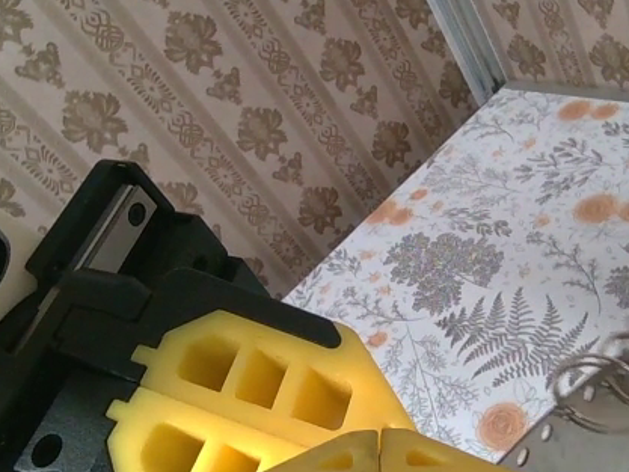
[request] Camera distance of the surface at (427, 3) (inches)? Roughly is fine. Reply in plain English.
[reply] Estimated at 32 inches.
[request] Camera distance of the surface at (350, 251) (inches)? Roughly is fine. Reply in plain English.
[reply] Estimated at 29 inches.
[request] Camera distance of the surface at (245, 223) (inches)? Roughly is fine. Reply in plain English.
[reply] Estimated at 31 inches.
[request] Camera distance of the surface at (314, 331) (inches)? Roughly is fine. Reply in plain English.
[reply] Estimated at 5 inches.
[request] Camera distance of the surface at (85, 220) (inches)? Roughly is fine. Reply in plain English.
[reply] Estimated at 6 inches.
